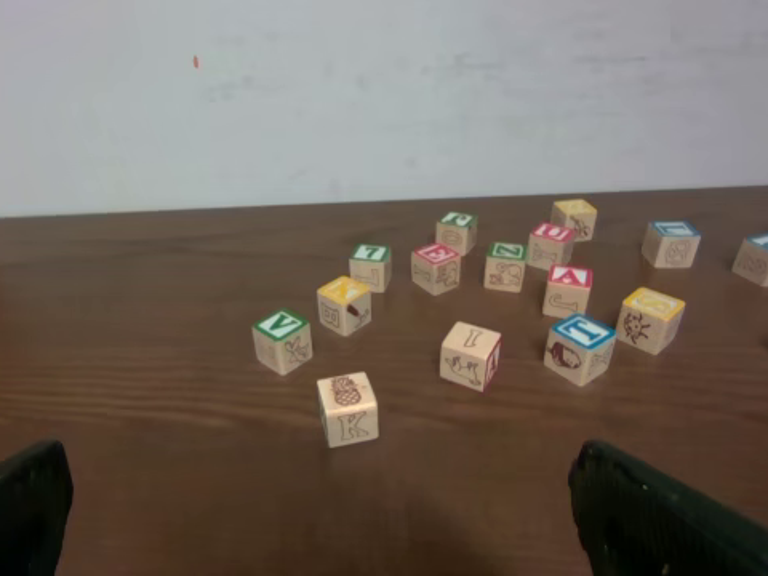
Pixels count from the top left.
the yellow block at pixel (648, 301) L/R of the jaws: Right
forward distance from the jaw tips along the approach axis to the yellow block at pixel (648, 301): 24.2 cm
